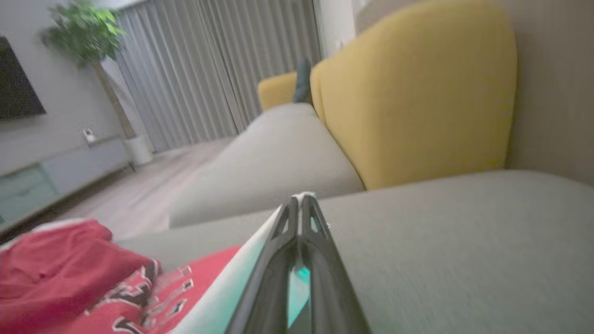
### Please report the distance between the lens and the surface at (155,191). Measure in meters.
1.95

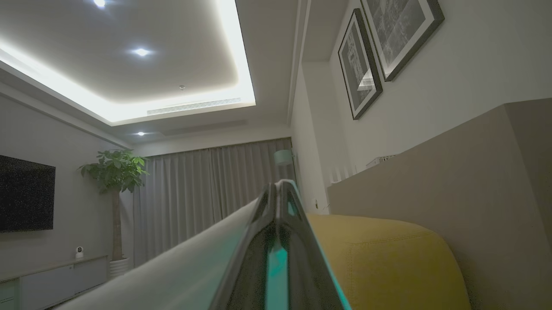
### Please report the distance between the lens and the surface at (114,83). Measure in meters.
2.64

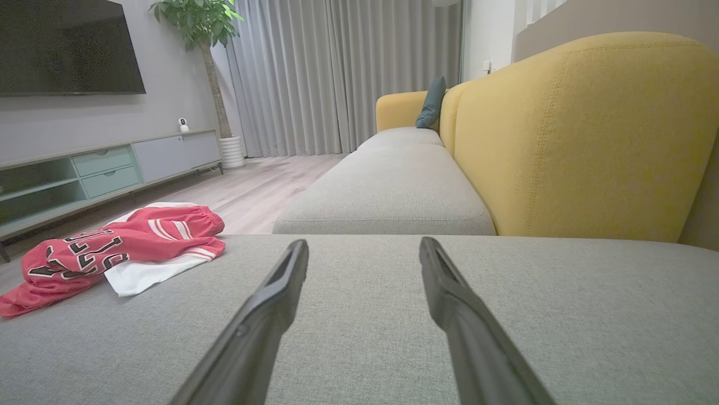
### Please report the distance between the lens and the surface at (228,211). Measure in meters.
1.89

